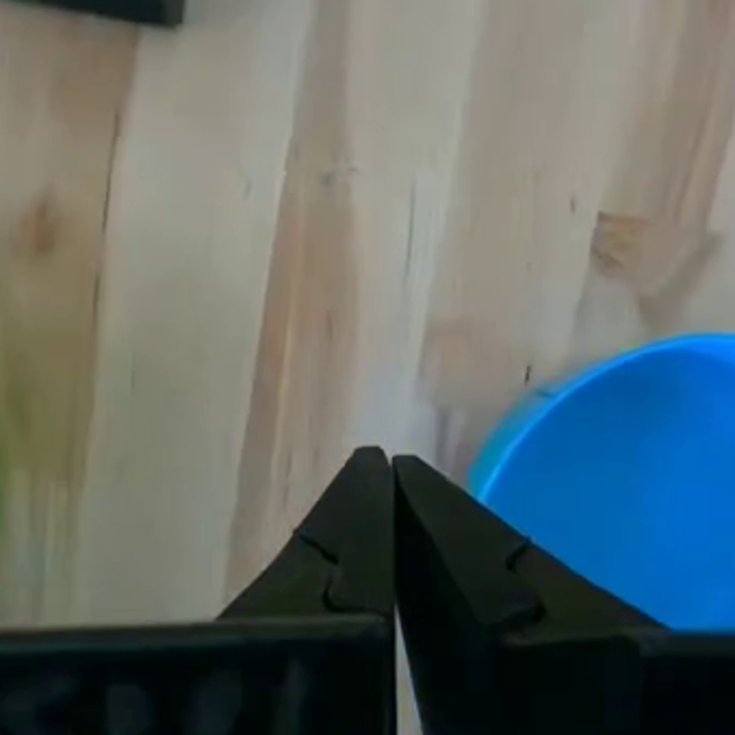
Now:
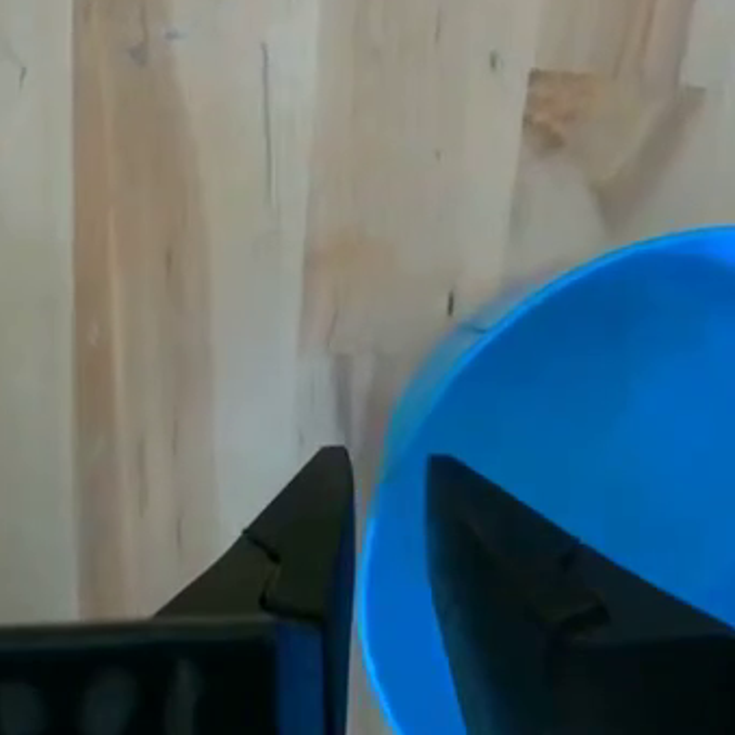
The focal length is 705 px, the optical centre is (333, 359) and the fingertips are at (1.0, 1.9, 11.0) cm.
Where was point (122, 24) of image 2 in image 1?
[319, 160]
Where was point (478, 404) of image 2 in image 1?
[542, 451]
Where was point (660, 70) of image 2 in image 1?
[692, 219]
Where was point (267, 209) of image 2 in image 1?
[402, 297]
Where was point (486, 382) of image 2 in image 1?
[550, 436]
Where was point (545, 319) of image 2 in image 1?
[596, 392]
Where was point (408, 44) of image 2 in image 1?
[514, 188]
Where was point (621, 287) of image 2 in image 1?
[653, 373]
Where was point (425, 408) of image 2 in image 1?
[504, 451]
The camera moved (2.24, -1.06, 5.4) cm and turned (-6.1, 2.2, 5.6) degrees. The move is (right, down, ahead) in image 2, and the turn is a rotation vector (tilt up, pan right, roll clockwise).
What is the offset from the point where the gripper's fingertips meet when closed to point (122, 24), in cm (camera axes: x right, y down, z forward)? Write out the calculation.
Same point in image 1: (319, 160)
Lens distortion: small
With the camera's turn undone = (319, 160) rotated by (6.1, -2.2, -5.6) degrees = (267, 80)
Disparity in x = 267 - 122 = 145 px
Pixels from centre = 267 - 333 = -66 px
Depth = (focal length * move right - pixels from centre * move ahead) / disparity = (705 * 2.24 - (-66) * 5.4) / 145 = (1579.2 - (-356.4)) / 145 = 1935.6 / 145 = 13.3 cm
Right of the camera = (x - centre x) * depth / focal length = (122 - 333) * 13.3 / 705 = -4.0 cm
Down from the camera = (y - centre y) * depth / focal length = (24 - 359) * 13.3 / 705 = -6.3 cm
Offset = (right, down, depth) - fingertips = (-4.0, -6.3, 13.3) - (1.0, 1.9, 11.0) = (-5.0, -8.2, 2.3) cm
Between the fingers? no
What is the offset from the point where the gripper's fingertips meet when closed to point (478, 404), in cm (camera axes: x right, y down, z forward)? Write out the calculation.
Same point in image 1: (542, 451)
Lens distortion: small
With the camera's turn undone = (542, 451) rotated by (6.1, -2.2, -5.6) degrees = (516, 356)
Disparity in y = 356 - 404 = -48 px
Pixels from centre = 356 - 359 = -3 px
Depth = (focal length * move down - pixels from centre * move ahead) / disparity = (705 * (-1.06) - (-3) * 5.4) / (-48) = (-747.3 - (-16.2)) / (-48) = -731.1 / (-48) = 15.2 cm
Right of the camera = (x - centre x) * depth / focal length = (478 - 333) * 15.2 / 705 = 3.1 cm
Down from the camera = (y - centre y) * depth / focal length = (404 - 359) * 15.2 / 705 = 1.0 cm
Offset = (right, down, depth) - fingertips = (3.1, 1.0, 15.2) - (1.0, 1.9, 11.0) = (2.1, -0.9, 4.2) cm
Between the fingers? no
